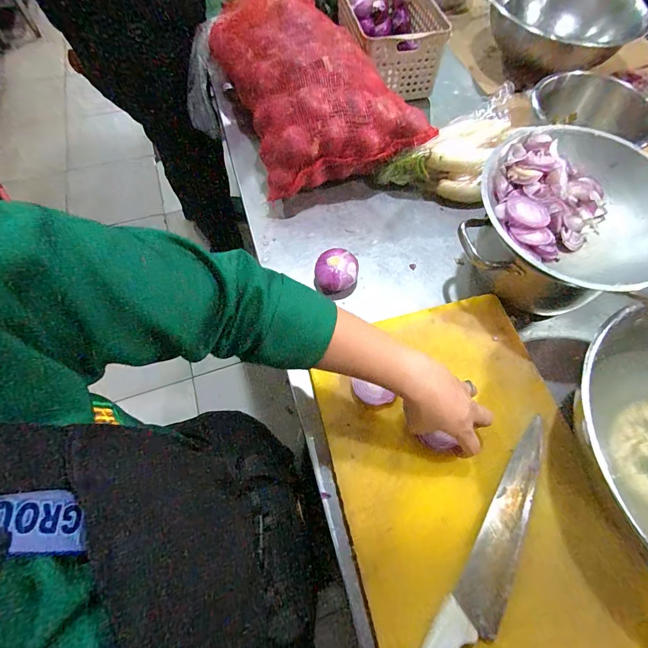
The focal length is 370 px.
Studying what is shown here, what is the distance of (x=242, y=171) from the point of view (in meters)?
0.71

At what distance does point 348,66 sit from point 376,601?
729 millimetres

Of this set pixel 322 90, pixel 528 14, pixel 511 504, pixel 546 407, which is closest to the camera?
pixel 511 504

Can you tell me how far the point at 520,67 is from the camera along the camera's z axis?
844 mm

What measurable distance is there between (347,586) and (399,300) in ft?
1.19

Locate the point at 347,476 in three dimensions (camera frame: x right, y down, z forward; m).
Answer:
(0.030, 0.178, 0.447)

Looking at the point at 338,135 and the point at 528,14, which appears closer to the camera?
the point at 338,135

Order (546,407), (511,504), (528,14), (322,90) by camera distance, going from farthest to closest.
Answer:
(528,14)
(322,90)
(546,407)
(511,504)

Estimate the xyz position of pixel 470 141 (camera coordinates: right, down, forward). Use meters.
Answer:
(0.279, -0.347, 0.652)

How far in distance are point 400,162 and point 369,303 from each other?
0.27m

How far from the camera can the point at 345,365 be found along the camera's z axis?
36.0 centimetres

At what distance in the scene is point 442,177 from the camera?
2.081 ft

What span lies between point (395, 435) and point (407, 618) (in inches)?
6.79

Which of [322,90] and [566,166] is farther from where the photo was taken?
[322,90]

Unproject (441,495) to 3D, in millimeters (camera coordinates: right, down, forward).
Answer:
(139, 198, 433)

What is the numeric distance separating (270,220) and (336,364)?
0.37m

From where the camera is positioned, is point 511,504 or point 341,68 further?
point 341,68

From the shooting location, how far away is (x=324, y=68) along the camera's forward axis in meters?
0.55

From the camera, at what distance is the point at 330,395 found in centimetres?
47.6

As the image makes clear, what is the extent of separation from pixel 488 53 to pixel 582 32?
0.25 m

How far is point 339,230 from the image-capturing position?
630 millimetres

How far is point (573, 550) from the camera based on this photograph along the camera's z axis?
40.9cm

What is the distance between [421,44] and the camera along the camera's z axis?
0.68 metres
